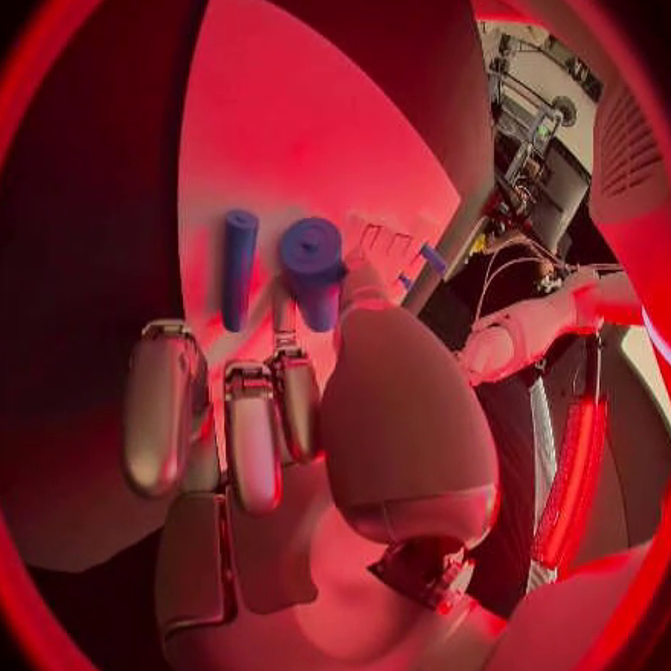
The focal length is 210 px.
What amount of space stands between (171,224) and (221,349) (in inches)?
2.98

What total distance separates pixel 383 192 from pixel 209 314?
0.465 feet

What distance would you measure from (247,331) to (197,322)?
0.129 ft

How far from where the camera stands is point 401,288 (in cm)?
32.8

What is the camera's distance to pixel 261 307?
5.12 inches

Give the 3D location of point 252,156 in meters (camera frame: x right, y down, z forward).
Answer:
(-0.034, -0.059, 0.068)

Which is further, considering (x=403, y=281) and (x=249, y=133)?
(x=403, y=281)

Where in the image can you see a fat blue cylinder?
(316, 263)

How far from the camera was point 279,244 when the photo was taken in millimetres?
110

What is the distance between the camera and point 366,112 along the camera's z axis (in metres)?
0.088

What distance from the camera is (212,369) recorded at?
12.7 cm

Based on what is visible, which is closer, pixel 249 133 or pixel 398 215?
pixel 249 133

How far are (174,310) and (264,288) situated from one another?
5.4 cm

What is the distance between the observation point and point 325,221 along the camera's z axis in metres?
0.110

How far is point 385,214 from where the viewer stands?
0.543ft

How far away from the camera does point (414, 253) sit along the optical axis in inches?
10.65

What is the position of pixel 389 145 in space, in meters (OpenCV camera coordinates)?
(0.038, -0.105, 0.116)
